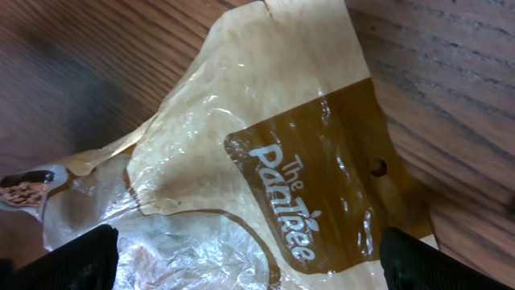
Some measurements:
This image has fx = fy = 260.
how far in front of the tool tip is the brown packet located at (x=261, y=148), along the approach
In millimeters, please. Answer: Roughly 17 mm
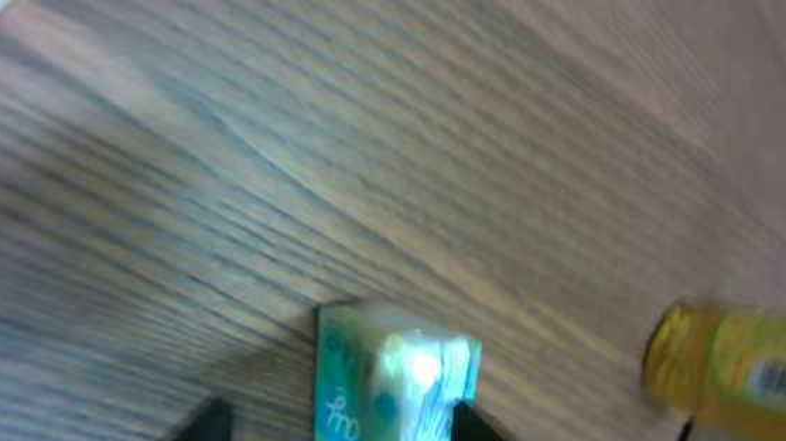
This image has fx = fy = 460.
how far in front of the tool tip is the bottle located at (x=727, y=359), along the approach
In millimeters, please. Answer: Roughly 97 mm
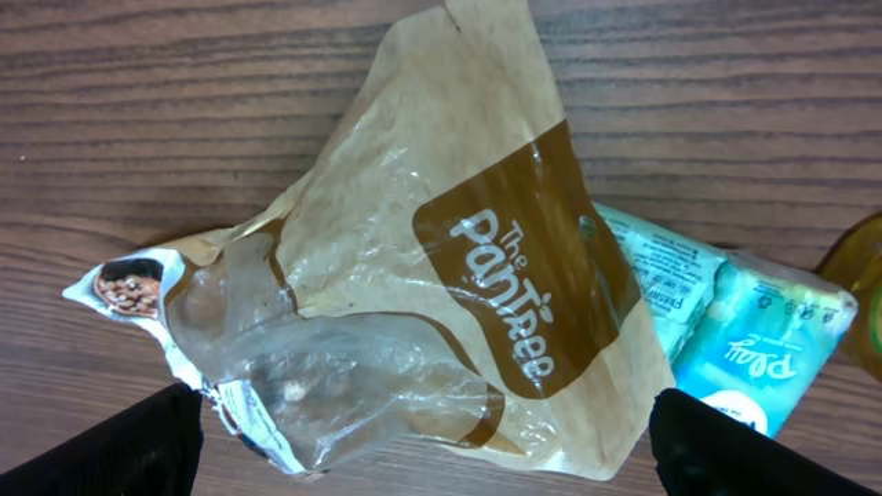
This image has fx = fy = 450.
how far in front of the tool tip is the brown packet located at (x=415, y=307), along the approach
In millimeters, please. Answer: Roughly 44 mm
